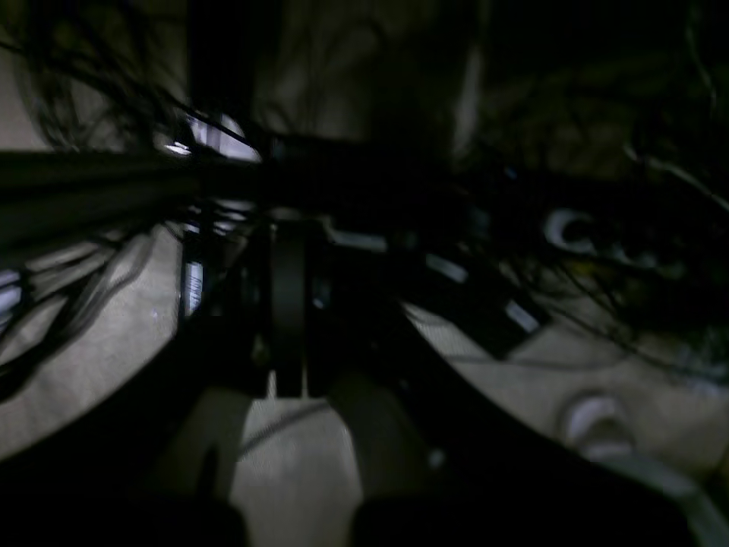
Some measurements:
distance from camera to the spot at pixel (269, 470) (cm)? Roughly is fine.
73
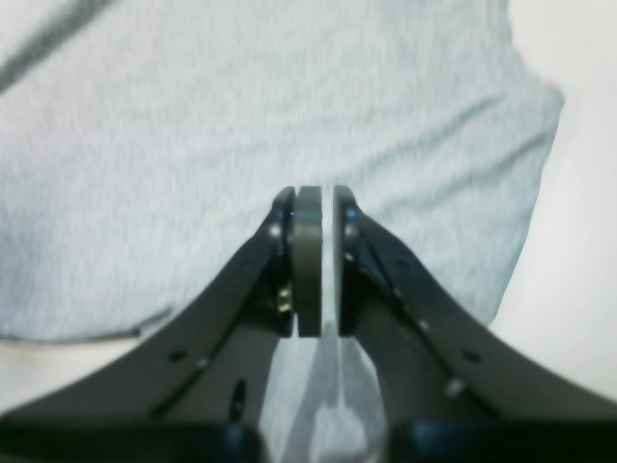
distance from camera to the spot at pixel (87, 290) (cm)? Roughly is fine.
24
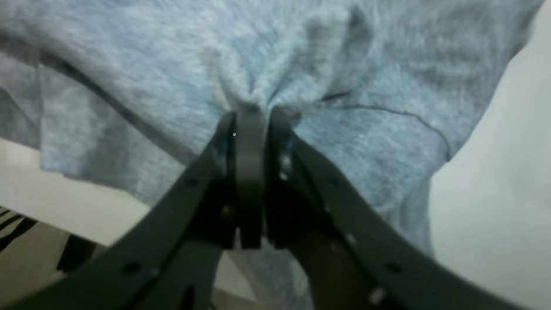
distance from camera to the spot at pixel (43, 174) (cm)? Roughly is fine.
18
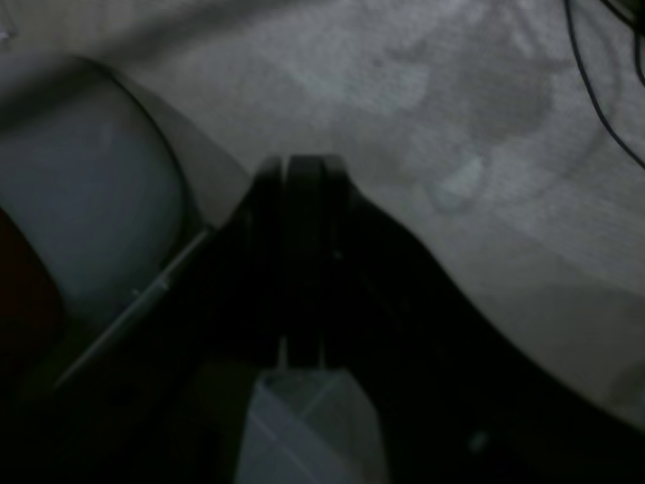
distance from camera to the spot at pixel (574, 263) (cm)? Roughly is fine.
64
